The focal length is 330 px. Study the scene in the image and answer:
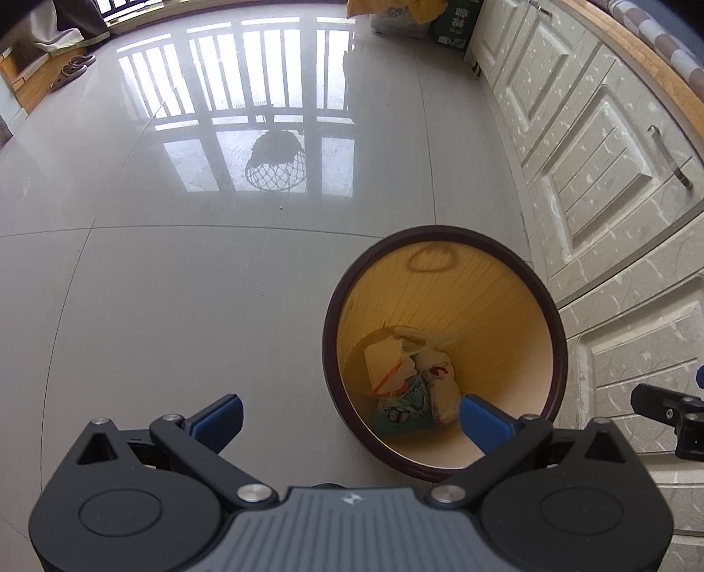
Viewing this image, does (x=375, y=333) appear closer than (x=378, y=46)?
Yes

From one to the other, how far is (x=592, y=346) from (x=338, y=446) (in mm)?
429

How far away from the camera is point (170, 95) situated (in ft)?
2.47

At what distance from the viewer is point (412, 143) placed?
716 millimetres

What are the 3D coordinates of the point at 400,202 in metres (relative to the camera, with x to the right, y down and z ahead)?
(0.103, -0.248, 0.651)

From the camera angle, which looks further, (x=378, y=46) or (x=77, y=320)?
(x=378, y=46)

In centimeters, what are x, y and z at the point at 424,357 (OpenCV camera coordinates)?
(11.7, 5.9, 51.1)

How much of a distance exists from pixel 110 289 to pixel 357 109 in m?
0.75

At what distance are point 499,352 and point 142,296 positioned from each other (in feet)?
2.05

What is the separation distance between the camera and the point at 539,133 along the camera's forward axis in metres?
0.53

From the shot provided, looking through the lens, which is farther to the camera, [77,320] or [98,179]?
[98,179]

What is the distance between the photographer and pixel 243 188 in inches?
25.11

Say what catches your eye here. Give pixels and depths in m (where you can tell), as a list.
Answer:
- green wrapper [406, 386]: 0.475 m
- round trash bin [480, 298]: 0.396 m
- green box [456, 23]

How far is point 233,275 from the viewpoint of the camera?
0.57m

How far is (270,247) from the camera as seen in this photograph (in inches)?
23.45

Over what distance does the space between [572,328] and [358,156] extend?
22.51 inches

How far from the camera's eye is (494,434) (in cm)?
10.8

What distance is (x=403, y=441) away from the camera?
45.8cm
